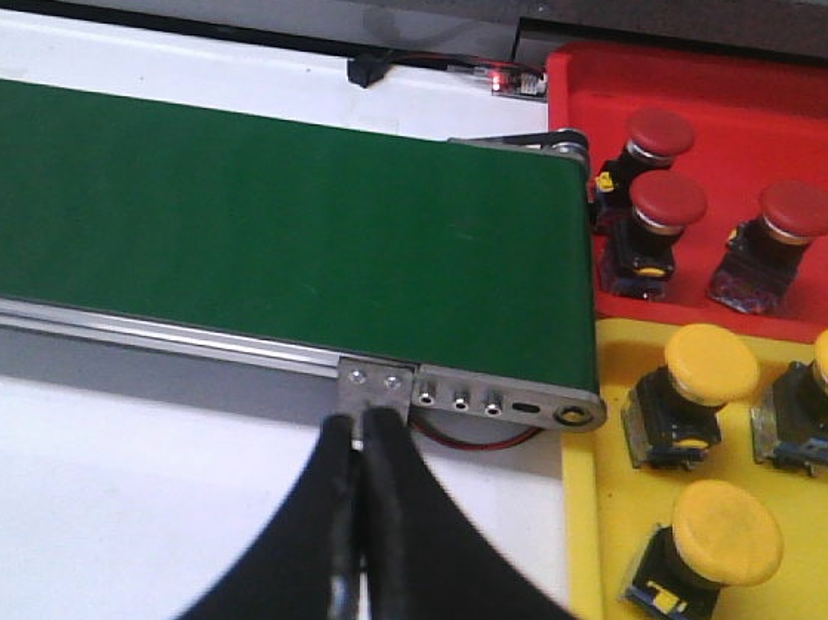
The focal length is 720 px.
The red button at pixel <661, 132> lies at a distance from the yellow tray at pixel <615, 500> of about 7.9 in.
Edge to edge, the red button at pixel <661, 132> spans 1.4 in.
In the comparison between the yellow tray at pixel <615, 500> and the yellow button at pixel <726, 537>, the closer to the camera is the yellow button.
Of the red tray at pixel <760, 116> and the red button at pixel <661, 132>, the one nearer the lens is the red button.
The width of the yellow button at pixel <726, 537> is 1.5 in.
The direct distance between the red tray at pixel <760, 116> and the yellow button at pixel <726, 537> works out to 15.1 in.
